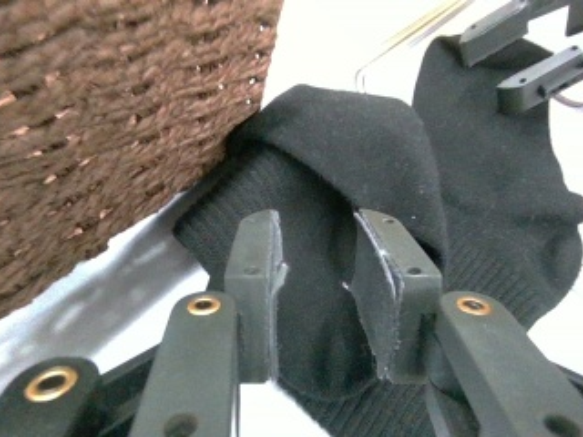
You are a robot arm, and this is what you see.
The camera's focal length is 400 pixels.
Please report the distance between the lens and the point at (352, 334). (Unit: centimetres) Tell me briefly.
Seen from the camera, the point at (352, 334) lies at a depth of 12.1 centimetres.

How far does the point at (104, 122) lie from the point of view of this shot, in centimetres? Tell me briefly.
The point at (104, 122) has a depth from the camera of 10.3 centimetres.

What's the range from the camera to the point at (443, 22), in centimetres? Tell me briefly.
Looking through the camera, the point at (443, 22) is about 27.9 centimetres away.

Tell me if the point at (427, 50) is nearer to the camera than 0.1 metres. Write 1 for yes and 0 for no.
0

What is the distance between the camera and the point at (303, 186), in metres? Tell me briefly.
From where the picture was taken, the point at (303, 186) is about 0.139 metres away.

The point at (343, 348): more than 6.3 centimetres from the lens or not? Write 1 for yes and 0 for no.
1

